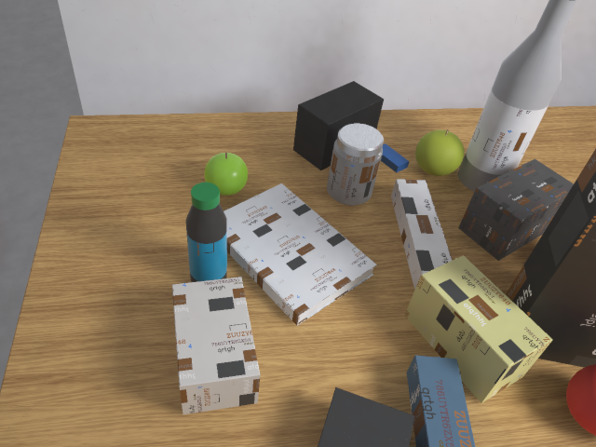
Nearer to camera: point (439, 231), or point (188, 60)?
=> Point (439, 231).
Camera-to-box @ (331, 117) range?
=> Around 76.6 centimetres.
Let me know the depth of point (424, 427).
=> Around 50.4 centimetres.
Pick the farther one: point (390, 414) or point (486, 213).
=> Point (486, 213).
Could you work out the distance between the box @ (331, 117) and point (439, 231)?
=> Around 22.5 centimetres.
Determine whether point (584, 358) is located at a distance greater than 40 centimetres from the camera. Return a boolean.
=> True
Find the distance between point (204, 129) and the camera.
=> Around 86.2 centimetres.
